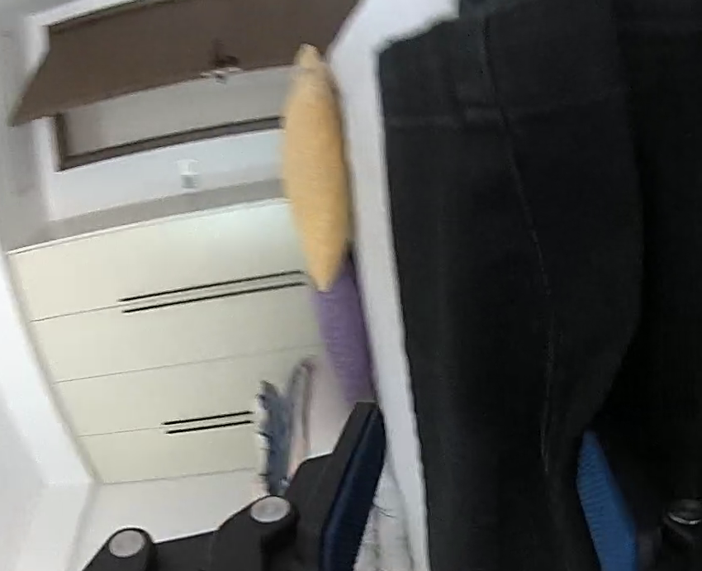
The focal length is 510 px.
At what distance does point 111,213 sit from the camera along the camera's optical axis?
9.493ft

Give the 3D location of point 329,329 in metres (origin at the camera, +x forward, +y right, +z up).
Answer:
(1.255, -0.055, -0.107)

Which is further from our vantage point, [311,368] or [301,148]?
[311,368]

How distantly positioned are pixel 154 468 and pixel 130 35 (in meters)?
2.582

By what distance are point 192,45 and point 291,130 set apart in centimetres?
187.7

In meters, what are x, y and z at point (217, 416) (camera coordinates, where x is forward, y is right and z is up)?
(2.956, -0.828, -0.772)

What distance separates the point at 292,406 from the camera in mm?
1543

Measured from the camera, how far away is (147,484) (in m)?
2.993

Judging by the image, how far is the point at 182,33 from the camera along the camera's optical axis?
96.82 inches

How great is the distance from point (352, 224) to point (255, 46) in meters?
1.849

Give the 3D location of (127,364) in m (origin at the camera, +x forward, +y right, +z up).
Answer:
(2.812, -1.346, -0.460)

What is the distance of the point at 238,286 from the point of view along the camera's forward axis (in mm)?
2779

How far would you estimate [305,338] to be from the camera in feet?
9.502

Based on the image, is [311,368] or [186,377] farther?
[186,377]

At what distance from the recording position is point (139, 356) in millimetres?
2808

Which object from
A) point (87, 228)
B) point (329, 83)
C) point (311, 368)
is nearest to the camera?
point (329, 83)

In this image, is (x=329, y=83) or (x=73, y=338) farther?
(x=73, y=338)

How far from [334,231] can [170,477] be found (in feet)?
8.817

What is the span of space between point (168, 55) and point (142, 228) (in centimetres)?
91.9

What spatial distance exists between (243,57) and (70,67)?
3.562ft

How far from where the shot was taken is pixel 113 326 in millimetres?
2739

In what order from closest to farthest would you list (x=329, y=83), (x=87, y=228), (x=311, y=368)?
(x=329, y=83) < (x=311, y=368) < (x=87, y=228)

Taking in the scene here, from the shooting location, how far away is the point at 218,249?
2716 millimetres
